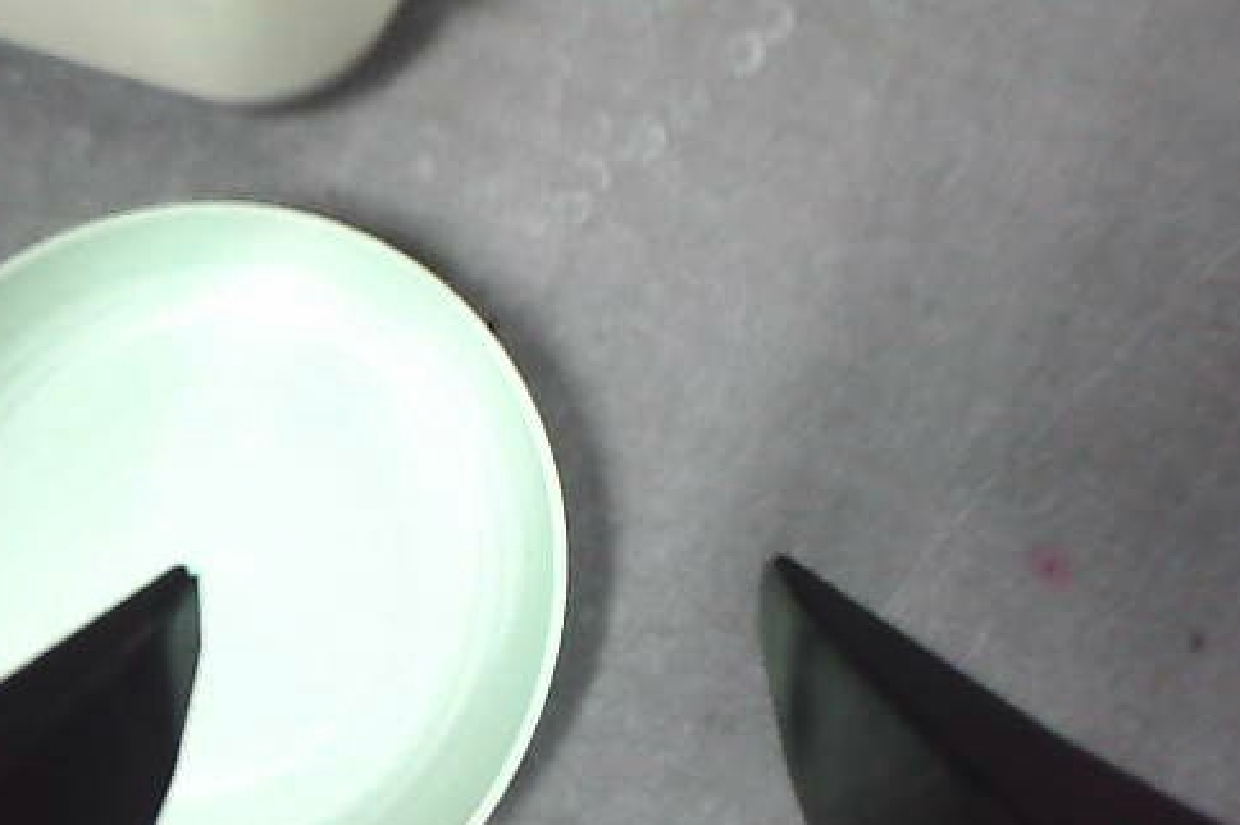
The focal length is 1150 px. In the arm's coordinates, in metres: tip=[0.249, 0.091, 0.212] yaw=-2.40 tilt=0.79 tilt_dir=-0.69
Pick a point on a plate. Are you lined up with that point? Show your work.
Plate: pixel (234, 390)
Going straight down, the gripper lands at: (578, 731)
Error right in the picture ≈ -0.096 m
Error up in the picture ≈ 0.092 m
Picture right, in the arm's axes = (cos(yaw), sin(yaw)) = (cos(-2.40), sin(-2.40)) = (-0.737, -0.675)
Picture up, in the arm's axes = (-sin(yaw), cos(yaw)) = (0.675, -0.737)
Move = error right * picture right + error up * picture up = -0.096 * (-0.737, -0.675) + 0.092 * (0.675, -0.737) = (0.133, -0.003) m
New position = tip + move = (0.249, 0.091) + (0.133, -0.003) = (0.382, 0.088) m
Distance to move = sqrt(0.133^2 + (-0.003)^2) = 0.133 m
Lined up (within 0.02 m)? 0.133 >= 0.02, so no
